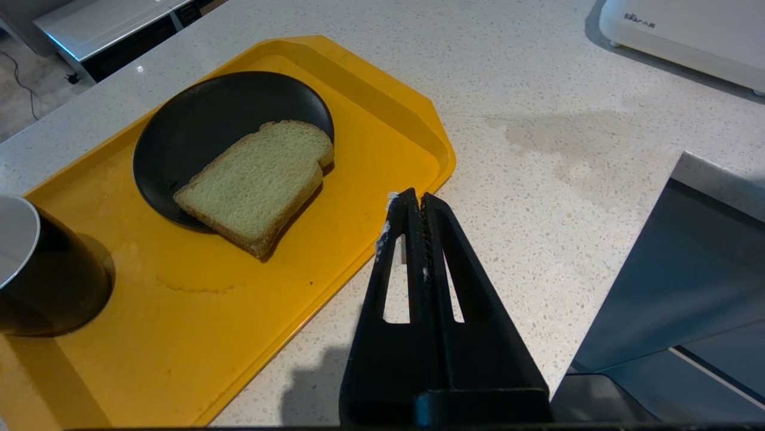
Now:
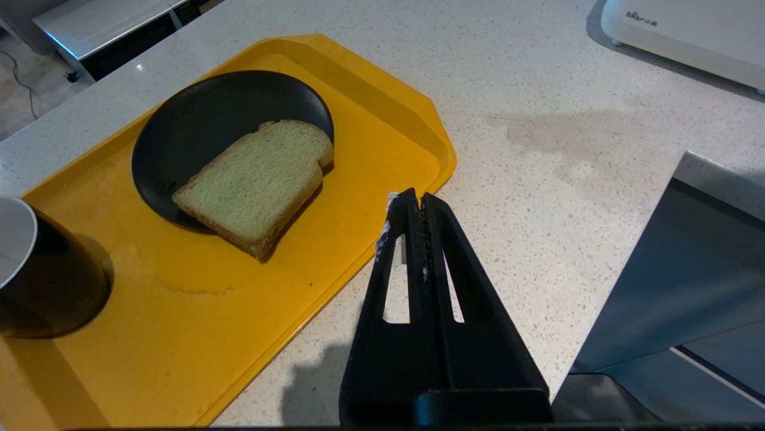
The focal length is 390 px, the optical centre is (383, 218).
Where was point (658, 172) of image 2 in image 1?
[656, 172]
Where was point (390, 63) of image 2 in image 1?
[390, 64]
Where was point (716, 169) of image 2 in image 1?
[713, 169]
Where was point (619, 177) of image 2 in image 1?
[617, 177]
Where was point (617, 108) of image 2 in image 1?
[615, 108]
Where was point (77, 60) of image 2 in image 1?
[78, 61]
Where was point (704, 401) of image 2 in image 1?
[704, 402]
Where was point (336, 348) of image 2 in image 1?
[336, 347]
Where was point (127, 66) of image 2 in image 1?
[128, 68]
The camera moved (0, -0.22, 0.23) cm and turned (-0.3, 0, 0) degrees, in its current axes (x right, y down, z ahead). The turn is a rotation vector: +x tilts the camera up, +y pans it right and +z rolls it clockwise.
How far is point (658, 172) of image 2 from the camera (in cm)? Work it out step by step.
In image 1: (656, 172)
Lens distortion: small
Corrected for the turn = (656, 172) rotated by (0.3, 0, 0) degrees = (656, 170)
Disparity in x = 656 - 658 = -2 px, too small to triangulate
Depth by eye ~ 39.2 cm
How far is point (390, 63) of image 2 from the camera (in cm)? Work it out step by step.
In image 1: (390, 64)
Lens distortion: small
Corrected for the turn = (390, 64) rotated by (0.3, 0, 0) degrees = (390, 62)
Disparity in y = 62 - 63 = -1 px, too small to triangulate
Depth by eye ~ 47.5 cm
